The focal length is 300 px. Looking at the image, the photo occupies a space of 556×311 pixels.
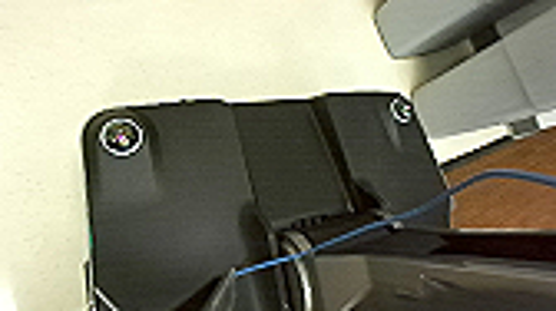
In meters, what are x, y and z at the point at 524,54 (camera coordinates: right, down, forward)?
(0.638, -0.262, 0.774)

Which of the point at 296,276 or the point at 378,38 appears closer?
the point at 296,276

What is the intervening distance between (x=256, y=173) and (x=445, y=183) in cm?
40.8

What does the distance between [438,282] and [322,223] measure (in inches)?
8.50

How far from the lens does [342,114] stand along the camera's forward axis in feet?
1.92

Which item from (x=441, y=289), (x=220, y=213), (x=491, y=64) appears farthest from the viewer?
(x=491, y=64)

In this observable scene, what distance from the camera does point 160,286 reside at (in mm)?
396

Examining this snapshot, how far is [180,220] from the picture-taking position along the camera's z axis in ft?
1.39

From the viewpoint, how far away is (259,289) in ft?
1.34

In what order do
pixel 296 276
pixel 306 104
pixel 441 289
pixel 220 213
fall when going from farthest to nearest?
pixel 306 104
pixel 220 213
pixel 296 276
pixel 441 289

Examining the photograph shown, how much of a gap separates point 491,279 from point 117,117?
45.9cm

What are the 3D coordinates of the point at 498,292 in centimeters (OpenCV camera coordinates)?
(14.4, 9.0, 19.6)

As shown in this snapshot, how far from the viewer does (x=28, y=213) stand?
20.79 inches

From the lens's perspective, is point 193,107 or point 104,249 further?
point 193,107

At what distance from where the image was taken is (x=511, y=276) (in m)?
0.19

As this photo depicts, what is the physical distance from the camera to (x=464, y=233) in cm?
30.6

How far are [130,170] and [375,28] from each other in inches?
30.88

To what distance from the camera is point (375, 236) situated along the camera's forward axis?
389 mm

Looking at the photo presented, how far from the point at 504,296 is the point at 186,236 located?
356mm

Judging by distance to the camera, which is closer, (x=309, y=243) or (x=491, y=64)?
(x=309, y=243)

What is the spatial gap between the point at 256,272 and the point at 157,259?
0.14 metres

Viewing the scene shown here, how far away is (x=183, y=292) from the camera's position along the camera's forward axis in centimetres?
39.8

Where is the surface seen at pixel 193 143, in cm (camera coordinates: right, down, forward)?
(-13.0, -1.8, 46.5)
